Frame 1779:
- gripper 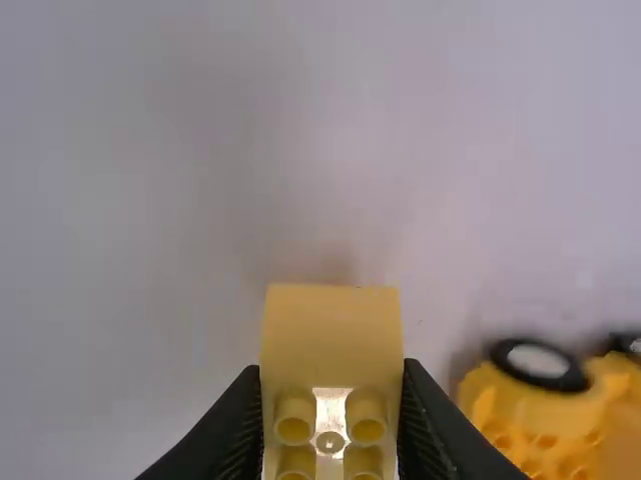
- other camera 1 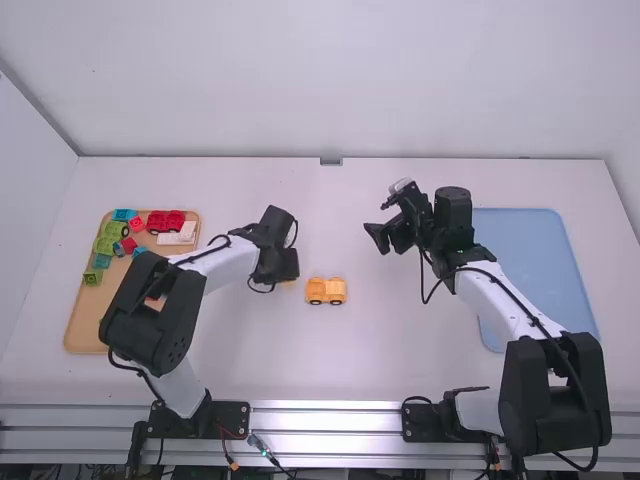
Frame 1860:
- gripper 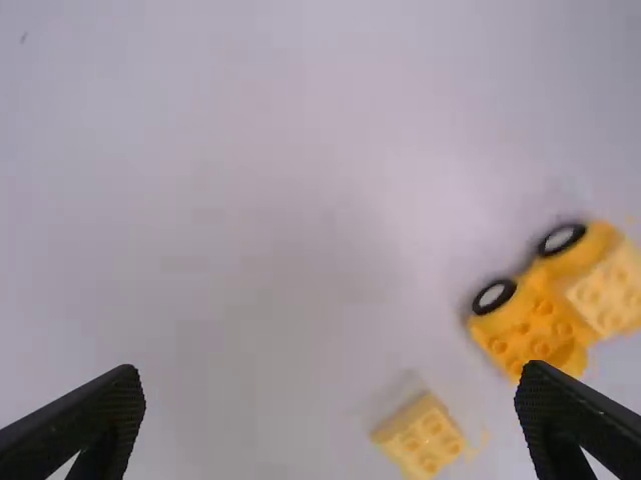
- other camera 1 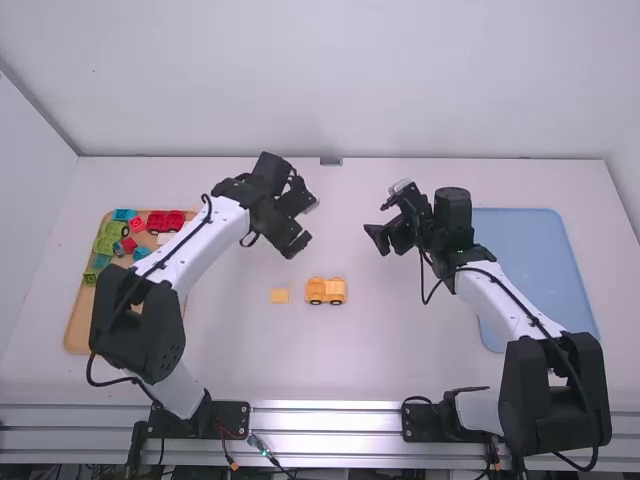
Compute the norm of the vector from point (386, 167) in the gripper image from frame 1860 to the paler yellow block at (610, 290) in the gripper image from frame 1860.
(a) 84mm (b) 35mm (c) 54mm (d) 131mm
d
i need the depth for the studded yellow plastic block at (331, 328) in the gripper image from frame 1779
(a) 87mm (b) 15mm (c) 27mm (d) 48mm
a
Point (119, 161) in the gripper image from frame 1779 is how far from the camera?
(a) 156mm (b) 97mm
b
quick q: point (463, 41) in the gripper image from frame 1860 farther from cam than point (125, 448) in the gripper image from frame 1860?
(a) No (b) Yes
b
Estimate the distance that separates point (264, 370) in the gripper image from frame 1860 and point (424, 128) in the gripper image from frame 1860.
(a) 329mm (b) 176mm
b
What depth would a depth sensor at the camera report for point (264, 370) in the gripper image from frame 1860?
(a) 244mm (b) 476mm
a
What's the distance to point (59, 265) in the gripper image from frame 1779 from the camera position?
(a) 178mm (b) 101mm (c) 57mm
b
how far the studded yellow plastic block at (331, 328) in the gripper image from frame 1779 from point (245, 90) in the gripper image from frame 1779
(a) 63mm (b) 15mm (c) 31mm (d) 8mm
a
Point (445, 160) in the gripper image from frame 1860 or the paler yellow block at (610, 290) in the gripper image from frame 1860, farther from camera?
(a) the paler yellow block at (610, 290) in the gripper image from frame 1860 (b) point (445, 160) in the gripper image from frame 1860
b
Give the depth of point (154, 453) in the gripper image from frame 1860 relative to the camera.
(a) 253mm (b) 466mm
a
